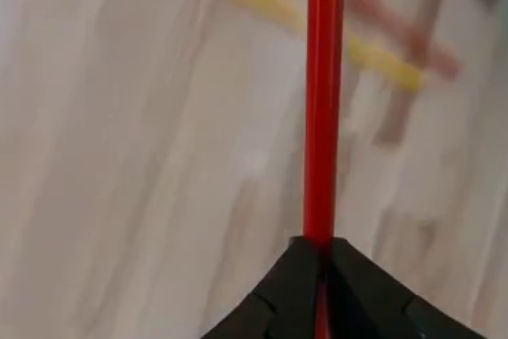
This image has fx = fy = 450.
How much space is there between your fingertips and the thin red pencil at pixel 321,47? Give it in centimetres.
5.0 cm
